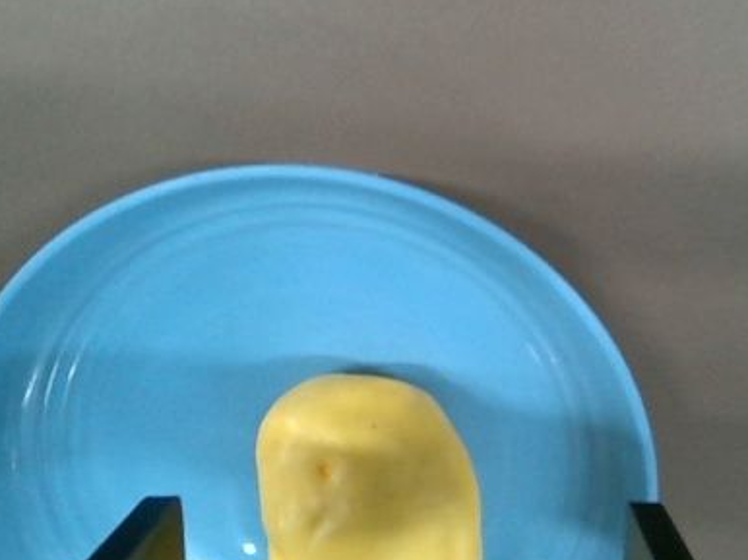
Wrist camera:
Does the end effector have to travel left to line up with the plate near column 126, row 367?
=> Yes.
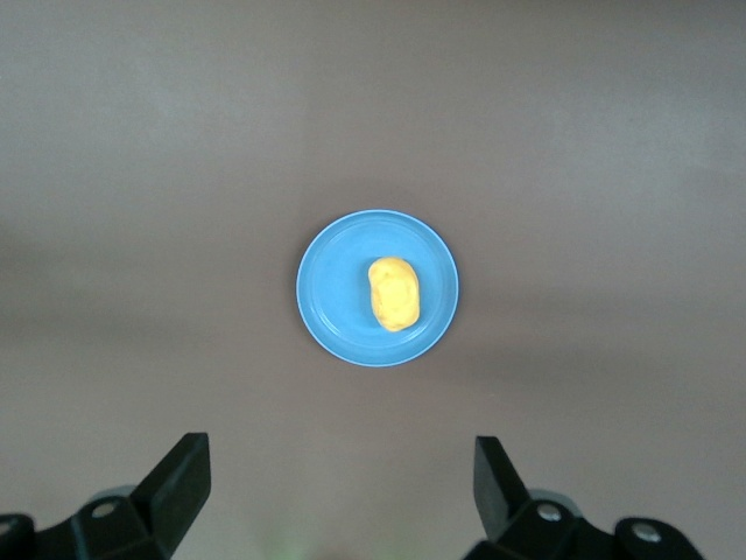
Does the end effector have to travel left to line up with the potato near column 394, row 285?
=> No.
